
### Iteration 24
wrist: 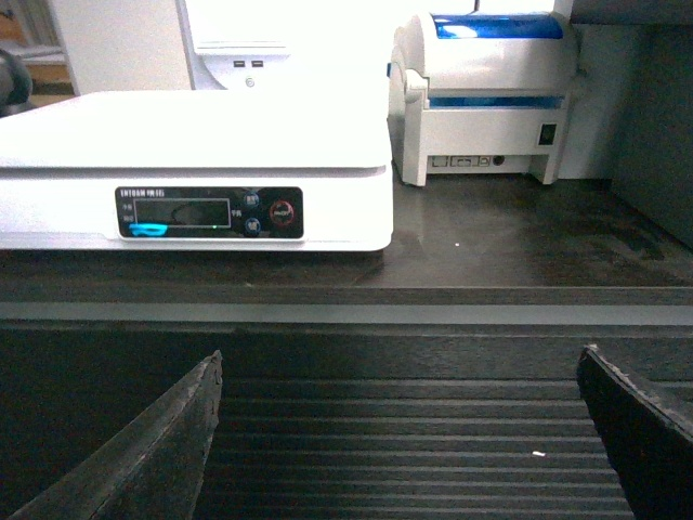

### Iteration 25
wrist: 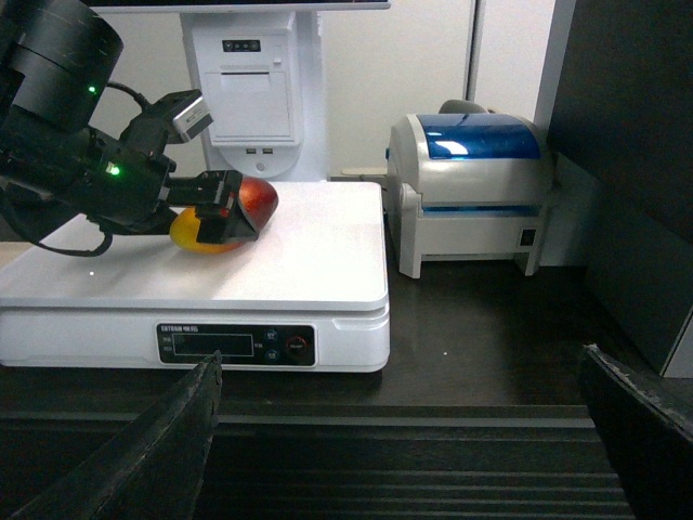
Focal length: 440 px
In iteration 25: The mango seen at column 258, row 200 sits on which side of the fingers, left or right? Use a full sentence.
Relative to my fingers, the mango seen at column 258, row 200 is on my left.
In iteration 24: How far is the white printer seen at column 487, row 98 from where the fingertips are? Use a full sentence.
Measured at the fingertips, my distance to the white printer seen at column 487, row 98 is 0.418m.
